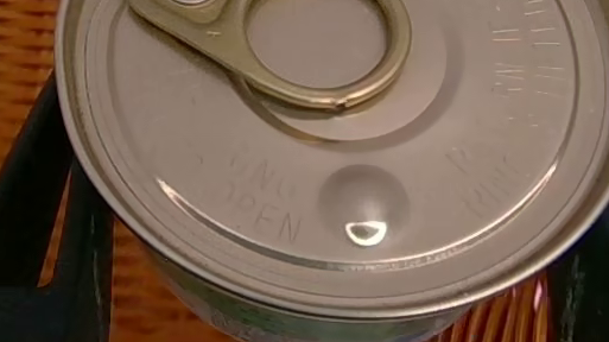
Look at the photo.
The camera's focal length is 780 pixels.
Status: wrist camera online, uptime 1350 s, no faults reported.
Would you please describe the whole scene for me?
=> The photo looks down closely on a silvery metal can with a ring pull on its lid and faint embossed lettering. The can is above an orange-brown woven surface, and dark gripper parts are visible on either side of it.
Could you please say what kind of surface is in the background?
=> The background is an orange-brown woven surface that looks like wicker.
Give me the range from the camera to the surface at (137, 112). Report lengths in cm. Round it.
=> Approximately 10 cm.
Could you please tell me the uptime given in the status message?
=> It is 1350 s.
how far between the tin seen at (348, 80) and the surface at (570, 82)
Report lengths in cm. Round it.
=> I'd say 3 cm.
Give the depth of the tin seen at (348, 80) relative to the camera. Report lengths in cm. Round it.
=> It's roughly 10 cm from the lens.
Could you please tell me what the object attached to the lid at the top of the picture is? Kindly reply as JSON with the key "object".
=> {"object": "ring pull tab"}
